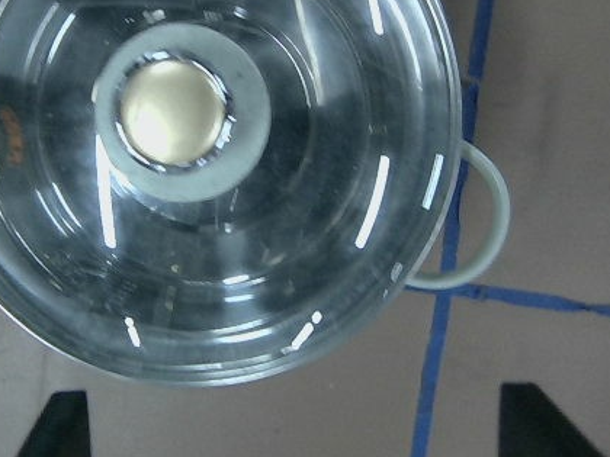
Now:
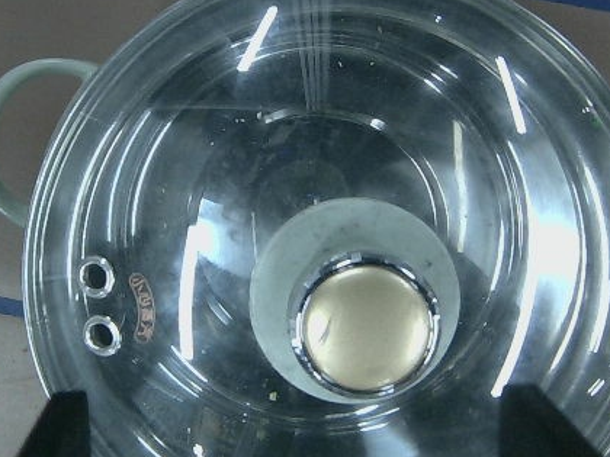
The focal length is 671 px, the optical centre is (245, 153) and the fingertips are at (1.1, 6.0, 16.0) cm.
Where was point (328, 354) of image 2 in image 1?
[142, 132]
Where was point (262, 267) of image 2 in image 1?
[104, 83]
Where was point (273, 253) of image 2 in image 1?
[109, 65]
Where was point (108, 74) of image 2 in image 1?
out of view
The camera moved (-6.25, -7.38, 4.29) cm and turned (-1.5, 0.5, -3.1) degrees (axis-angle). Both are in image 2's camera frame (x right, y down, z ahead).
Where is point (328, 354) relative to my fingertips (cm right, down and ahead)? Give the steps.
Match in image 1: (142, 132)
Lens distortion: small
Without the rotation = (142, 132) rotated by (1.5, -0.5, 3.1) degrees = (138, 109)
Shift in y = 109 - 354 = -245 px
Pixels from centre = 109 - 153 = -44 px
Depth = (focal length × move down - pixels from centre × move ahead) / shift = (671 × (-7.38) - (-44) × 4.29) / (-245) = (-4951.98 - (-188.76)) / (-245) = -4763.22 / (-245) = 19.4 cm
Right of the camera = (x - centre x) × depth / focal length = (328 - 245) × 19.4 / 671 = 2.4 cm
Down from the camera = (y - centre y) × depth / focal length = (354 - 153) × 19.4 / 671 = 5.8 cm
Offset = (right, down, depth) - fingertips = (2.4, 5.8, 19.4) - (1.1, 6.0, 16.0) = (1.3, -0.2, 3.4) cm
Between the fingers? no
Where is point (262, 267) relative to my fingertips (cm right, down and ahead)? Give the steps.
Match in image 1: (104, 83)
Lens distortion: small
Without the rotation = (104, 83) rotated by (1.5, -0.5, 3.1) degrees = (102, 57)
Shift in y = 57 - 267 = -210 px
Pixels from centre = 57 - 153 = -96 px
Depth = (focal length × move down - pixels from centre × move ahead) / shift = (671 × (-7.38) - (-96) × 4.29) / (-210) = (-4951.98 - (-411.84)) / (-210) = -4540.14 / (-210) = 21.6 cm
Right of the camera = (x - centre x) × depth / focal length = (262 - 245) × 21.6 / 671 = 0.5 cm
Down from the camera = (y - centre y) × depth / focal length = (267 - 153) × 21.6 / 671 = 3.7 cm
Offset = (right, down, depth) - fingertips = (0.5, 3.7, 21.6) - (1.1, 6.0, 16.0) = (-0.6, -2.3, 5.6) cm
Between the fingers? no
